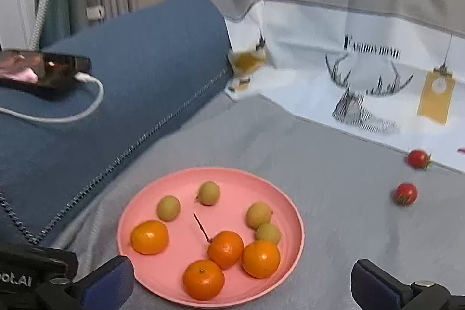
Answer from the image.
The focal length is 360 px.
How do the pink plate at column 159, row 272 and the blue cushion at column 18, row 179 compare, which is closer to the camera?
The blue cushion

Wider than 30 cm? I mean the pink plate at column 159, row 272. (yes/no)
No

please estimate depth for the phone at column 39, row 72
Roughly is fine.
35 cm

